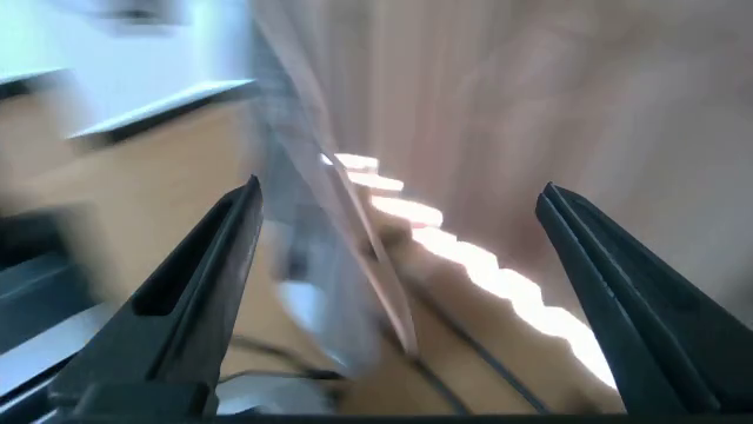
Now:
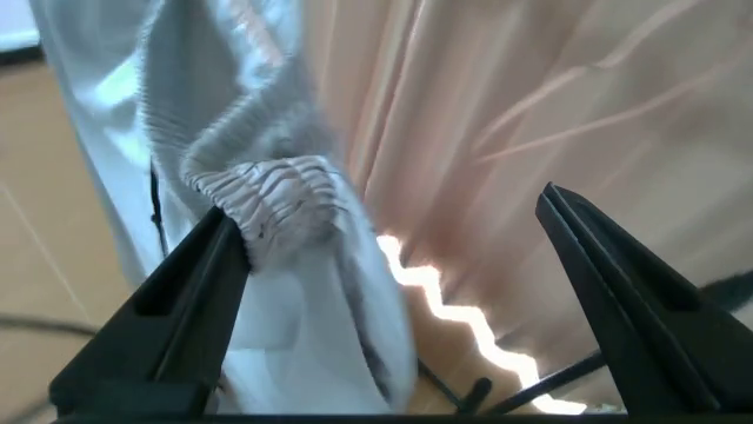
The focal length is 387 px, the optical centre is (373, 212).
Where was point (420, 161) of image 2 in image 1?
[492, 166]
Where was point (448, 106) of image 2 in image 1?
[510, 106]
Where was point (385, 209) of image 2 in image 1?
[465, 218]
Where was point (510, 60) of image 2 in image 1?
[562, 49]
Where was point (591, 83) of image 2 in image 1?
[653, 54]
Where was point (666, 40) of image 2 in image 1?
out of view
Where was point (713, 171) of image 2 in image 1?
out of view
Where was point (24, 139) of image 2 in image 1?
[164, 190]
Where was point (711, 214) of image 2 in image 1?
out of view
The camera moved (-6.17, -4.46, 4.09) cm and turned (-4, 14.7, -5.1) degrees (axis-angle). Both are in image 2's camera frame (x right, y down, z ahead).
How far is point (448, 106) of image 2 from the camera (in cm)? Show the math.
Same point in image 1: (510, 106)
Lens distortion: small
With the camera's turn undone = (510, 106) rotated by (4, -14.7, 5.1) degrees = (417, 91)
Parallax in x = 417 - 448 = -31 px
Pixels from centre = 417 - 373 = 44 px
Depth = (focal length * move right - pixels from centre * move ahead) / parallax = (387 * (-6.17) - 44 * 4.09) / (-31) = (-2387.79 - 179.96) / (-31) = -2567.75 / (-31) = 82.8 cm
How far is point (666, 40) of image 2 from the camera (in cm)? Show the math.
Same point in image 1: out of view, so can't triangulate
Depth: about 52.8 cm
